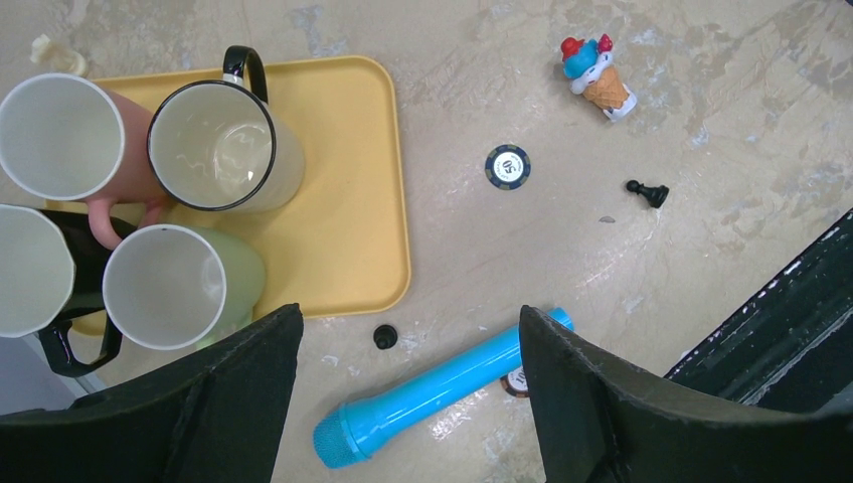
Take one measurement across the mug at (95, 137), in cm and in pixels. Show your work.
True size ≈ 8.0 cm
Opposite edges: (52, 199), (124, 97)
Size in the image = √((124 − 52)² + (199 − 97)²) = 125 px
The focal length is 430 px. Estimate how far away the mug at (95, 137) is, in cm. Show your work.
Depth = focal length × true size ÷ size in the image = 430 × 8.0 ÷ 125 = 27.5 cm
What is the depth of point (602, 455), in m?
0.08
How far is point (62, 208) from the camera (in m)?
0.38
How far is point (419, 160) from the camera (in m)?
0.38
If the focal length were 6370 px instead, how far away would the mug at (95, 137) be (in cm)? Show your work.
Depth = focal length × true size ÷ size in the image = 6370 × 8.0 ÷ 125 = 407.7 cm
